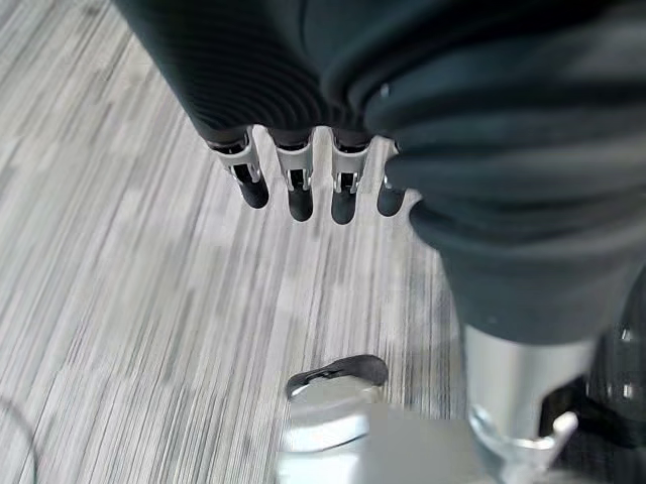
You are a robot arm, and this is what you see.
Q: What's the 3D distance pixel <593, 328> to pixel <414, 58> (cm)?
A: ~6.4 cm
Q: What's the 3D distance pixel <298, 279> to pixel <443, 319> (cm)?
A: ~29.7 cm
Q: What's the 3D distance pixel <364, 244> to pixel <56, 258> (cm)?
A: ~59.6 cm
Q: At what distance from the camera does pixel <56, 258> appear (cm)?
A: ~59.6 cm
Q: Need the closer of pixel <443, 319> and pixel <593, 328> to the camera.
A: Pixel <593, 328>
